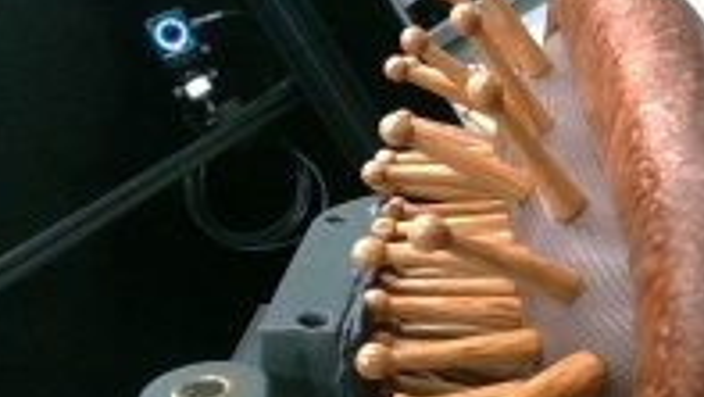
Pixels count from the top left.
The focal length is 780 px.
Query: I need the actual distance from the point at (134, 119) to the point at (66, 166), not the on-screen one. In m, please.
Result: 0.14
Query: Quick one: depth of the point at (55, 280)? In m, please.
Result: 1.30
Query: the point at (262, 123) further from lens than the point at (591, 337)
(Y/N)
Result: Y.
Query: From the camera, how far is the point at (166, 219)? In m, please.
Result: 1.43
Query: Can you tell how far the point at (66, 166) is from the camera? In m, please.
Result: 1.32
